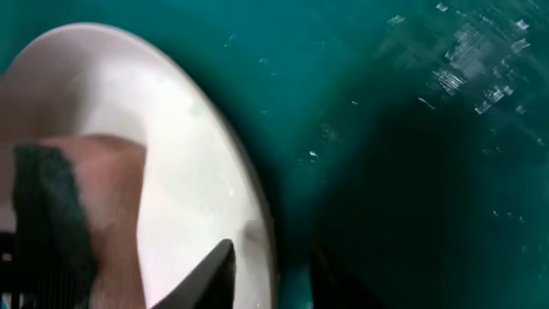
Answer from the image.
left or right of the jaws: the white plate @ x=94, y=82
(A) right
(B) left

B

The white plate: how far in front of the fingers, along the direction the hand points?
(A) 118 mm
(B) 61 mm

B

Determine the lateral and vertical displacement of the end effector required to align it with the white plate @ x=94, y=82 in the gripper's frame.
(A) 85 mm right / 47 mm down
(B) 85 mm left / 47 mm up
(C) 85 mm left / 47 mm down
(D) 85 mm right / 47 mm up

B

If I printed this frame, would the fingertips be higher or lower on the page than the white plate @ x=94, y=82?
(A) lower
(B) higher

A

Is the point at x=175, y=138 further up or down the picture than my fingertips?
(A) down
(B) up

B

